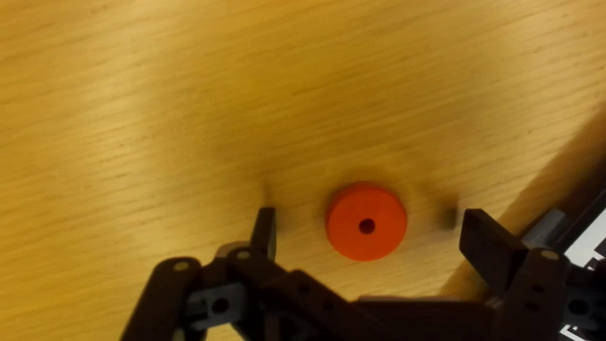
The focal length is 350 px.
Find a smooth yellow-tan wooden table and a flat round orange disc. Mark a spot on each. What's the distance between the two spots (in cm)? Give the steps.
Smooth yellow-tan wooden table: at (189, 71), depth ≈ 14.3 cm
Flat round orange disc: at (378, 244), depth ≈ 15.7 cm
Gap across the image ≈ 10.9 cm
Depth gap = 15.7 - 14.3 = 1.4 cm
Total distance = √(gap across the image² + depth gap²) = √(10.9² + 1.4²) = 11.0 cm
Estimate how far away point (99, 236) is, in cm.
16.4
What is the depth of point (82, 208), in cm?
15.9
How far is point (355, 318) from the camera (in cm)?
7.8
